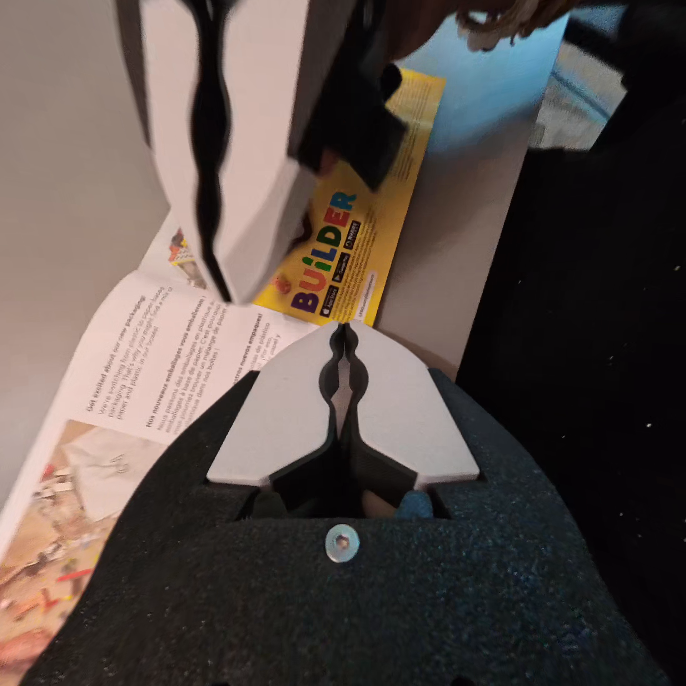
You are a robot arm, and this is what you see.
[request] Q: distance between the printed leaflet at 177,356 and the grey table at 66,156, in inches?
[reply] 5.6 in
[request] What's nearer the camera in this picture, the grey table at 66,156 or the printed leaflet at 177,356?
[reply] the printed leaflet
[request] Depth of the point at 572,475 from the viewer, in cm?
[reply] 14.2 cm
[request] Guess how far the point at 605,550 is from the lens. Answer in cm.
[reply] 13.6 cm
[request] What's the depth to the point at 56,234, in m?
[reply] 0.156 m
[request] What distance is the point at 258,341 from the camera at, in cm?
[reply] 14.9 cm
